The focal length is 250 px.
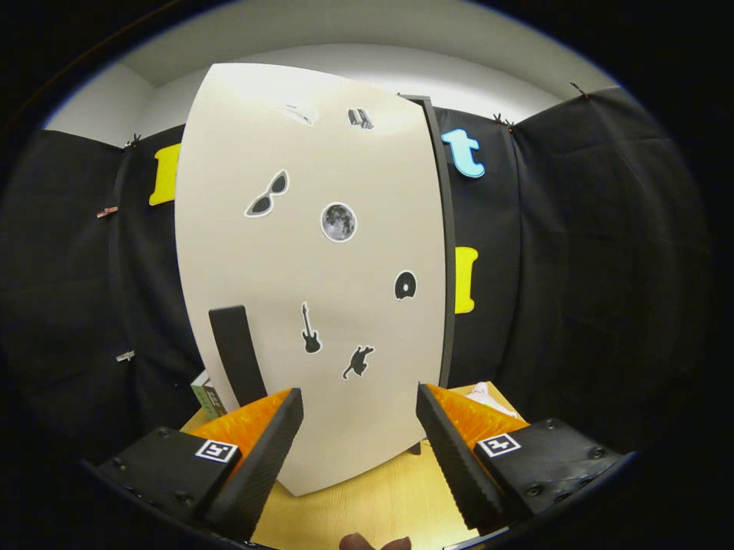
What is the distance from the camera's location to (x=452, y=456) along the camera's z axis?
72mm

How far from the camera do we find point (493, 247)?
0.876 metres

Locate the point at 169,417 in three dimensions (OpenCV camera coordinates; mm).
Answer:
(-820, 675, 620)

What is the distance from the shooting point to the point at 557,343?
0.785 m

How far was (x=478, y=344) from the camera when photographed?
92.9 cm

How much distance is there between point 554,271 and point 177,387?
1590 mm

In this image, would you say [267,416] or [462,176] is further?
[462,176]

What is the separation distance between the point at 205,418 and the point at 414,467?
0.667 meters

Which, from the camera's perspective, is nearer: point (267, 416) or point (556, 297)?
point (267, 416)

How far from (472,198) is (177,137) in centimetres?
124.3

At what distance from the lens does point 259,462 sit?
6.0 cm

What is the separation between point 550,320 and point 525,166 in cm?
75.2

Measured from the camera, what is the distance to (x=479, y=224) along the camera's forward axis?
881 mm

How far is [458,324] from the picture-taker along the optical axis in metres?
0.932

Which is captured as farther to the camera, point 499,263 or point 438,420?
point 499,263

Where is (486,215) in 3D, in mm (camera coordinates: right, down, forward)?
(465, -270, 871)

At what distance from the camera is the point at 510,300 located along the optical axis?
35.18 inches

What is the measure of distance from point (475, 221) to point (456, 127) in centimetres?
48.6

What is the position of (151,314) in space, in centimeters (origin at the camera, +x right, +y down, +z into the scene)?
(-79.5, 15.7, 66.4)

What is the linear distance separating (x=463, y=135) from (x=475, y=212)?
38.5 centimetres

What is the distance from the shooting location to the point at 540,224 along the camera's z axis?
823 mm
